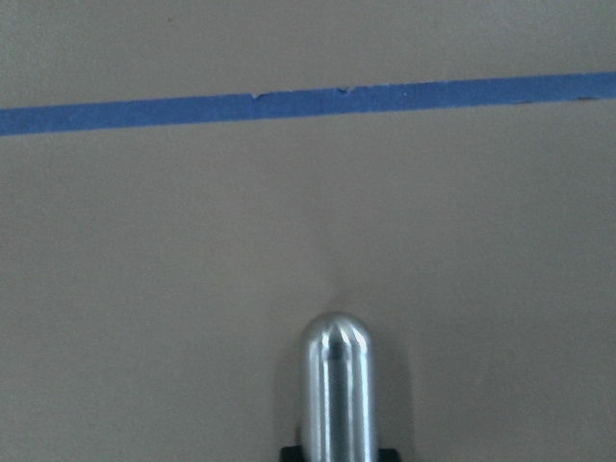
- Quick one: depth of pixel (64, 347) in cm?
- 15.9 cm
- does pixel (416, 383) exceed 35 cm in distance from the camera
Answer yes or no.
- no
- camera to pixel (182, 122) distance pls
Give it in cm.
- 16.3 cm
- Quick one: depth of pixel (598, 320) in cm?
- 15.9 cm
- Let me know the depth of pixel (550, 178). Give it in cm.
- 16.2 cm
- Find the distance between pixel (273, 25) and the camera. Give it in cm.
- 16.5 cm
